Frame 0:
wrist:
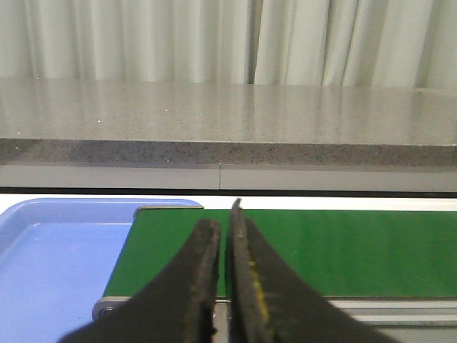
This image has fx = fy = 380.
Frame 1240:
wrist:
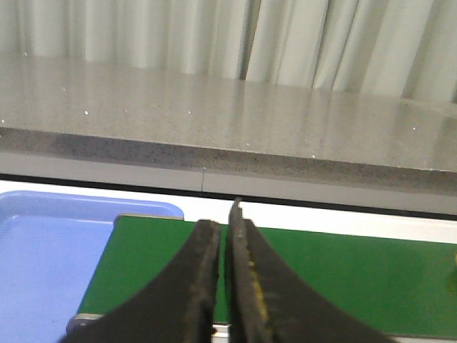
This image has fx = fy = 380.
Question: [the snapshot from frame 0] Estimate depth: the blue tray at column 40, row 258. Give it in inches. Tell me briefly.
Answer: Approximately 17.9in.

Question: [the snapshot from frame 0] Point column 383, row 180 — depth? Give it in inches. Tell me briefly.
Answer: 24.9in, roughly.

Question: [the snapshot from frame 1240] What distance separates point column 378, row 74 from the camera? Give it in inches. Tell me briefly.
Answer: Somewhere near 46.7in.

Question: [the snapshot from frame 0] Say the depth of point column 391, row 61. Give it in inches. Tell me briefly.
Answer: About 45.9in from the camera.

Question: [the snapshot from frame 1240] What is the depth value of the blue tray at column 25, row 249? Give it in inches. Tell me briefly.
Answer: 18.5in.

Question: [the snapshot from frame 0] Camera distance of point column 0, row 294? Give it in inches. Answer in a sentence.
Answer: Point column 0, row 294 sits about 15.6in away.

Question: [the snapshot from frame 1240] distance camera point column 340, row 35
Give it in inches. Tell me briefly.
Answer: Estimated at 43.1in.

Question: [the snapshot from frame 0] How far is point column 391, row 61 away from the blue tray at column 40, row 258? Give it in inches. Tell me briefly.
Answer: 43.6in or so.

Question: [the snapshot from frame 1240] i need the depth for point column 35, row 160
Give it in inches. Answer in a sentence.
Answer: It's roughly 23.7in from the lens.

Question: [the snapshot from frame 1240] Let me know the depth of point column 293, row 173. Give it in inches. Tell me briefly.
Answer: Roughly 24.8in.

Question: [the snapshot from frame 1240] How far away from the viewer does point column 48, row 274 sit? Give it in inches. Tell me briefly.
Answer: 17.2in or so.

